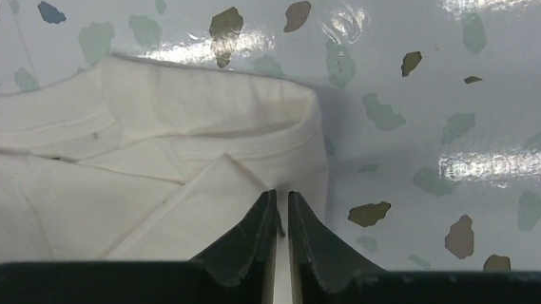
State whether the white cloth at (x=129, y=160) appears left or right of the gripper.
left
How much more forward travel do the fingers need to be level with the white cloth? Measure in m.
Something like 0.034 m.
